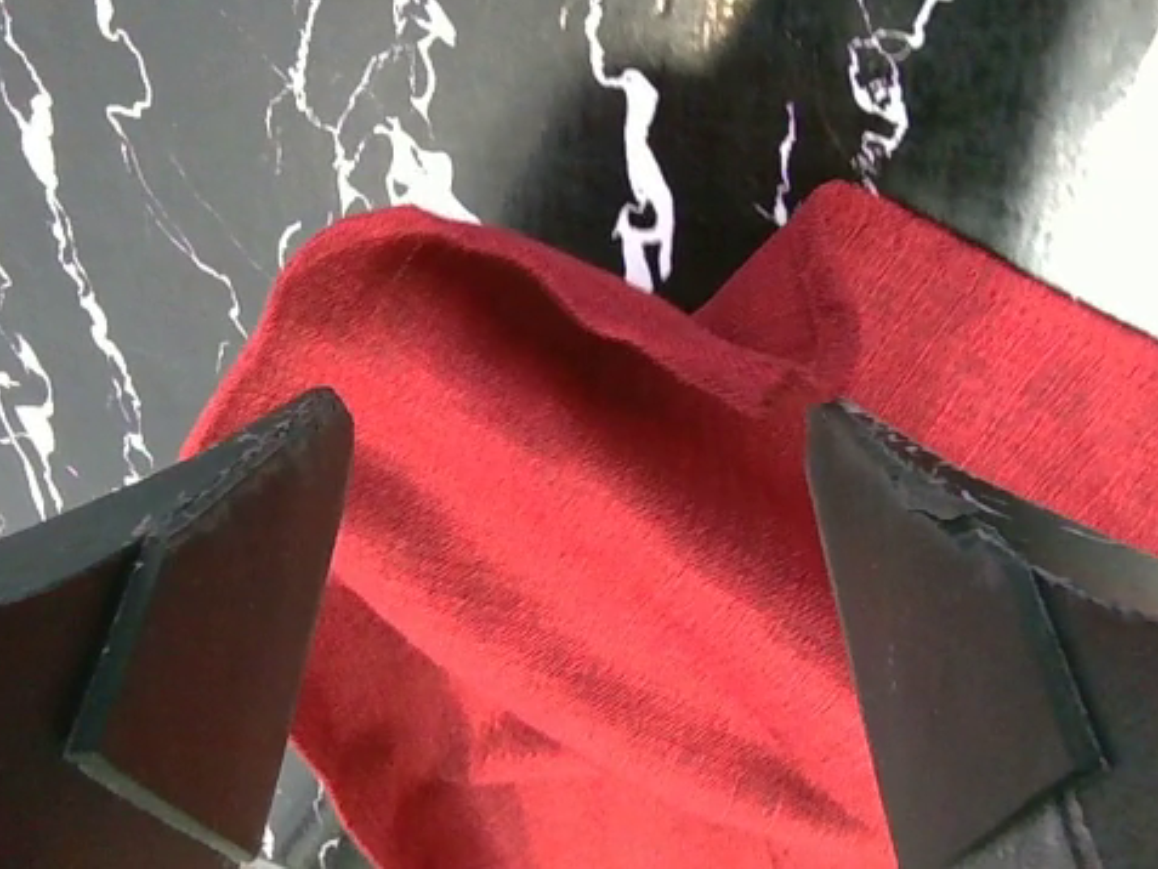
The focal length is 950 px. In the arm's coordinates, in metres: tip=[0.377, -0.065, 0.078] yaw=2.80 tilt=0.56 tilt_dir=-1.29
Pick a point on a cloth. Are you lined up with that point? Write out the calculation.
Cloth: at (579, 663)
Spot straight below the gripper: (642, 329)
Offset right in the image: about -0.006 m
Offset up in the image: about -0.071 m
Image right, in the arm's axes = (cos(yaw), sin(yaw)) = (cos(2.80), sin(2.80)) = (-0.942, 0.335)
Image up, in the arm's axes = (-sin(yaw), cos(yaw)) = (-0.335, -0.942)
Move = offset right * image right + offset up * image up = -0.006 * (-0.942, 0.335) + (-0.071) * (-0.335, -0.942) = (0.029, 0.065) m
Goal = tip + move = (0.377, -0.065) + (0.029, 0.065) = (0.406, 0.000) m
Length of the move = sqrt(0.029^2 + 0.065^2) = 0.071 m
Lined up (within 0.02 m)? 0.071 >= 0.02, so no
